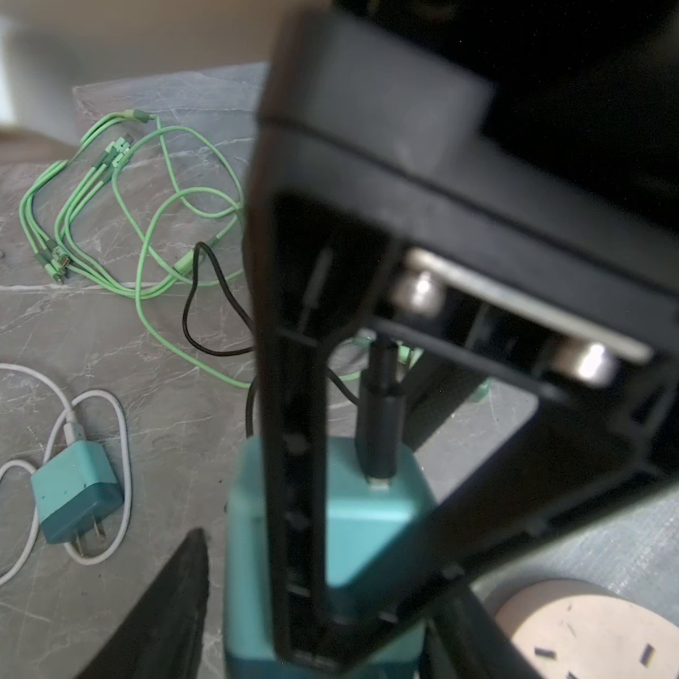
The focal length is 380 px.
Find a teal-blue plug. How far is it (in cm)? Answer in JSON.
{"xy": [77, 489], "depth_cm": 23.3}
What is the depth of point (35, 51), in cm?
5.7
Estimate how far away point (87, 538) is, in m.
0.248
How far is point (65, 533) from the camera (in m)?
0.231
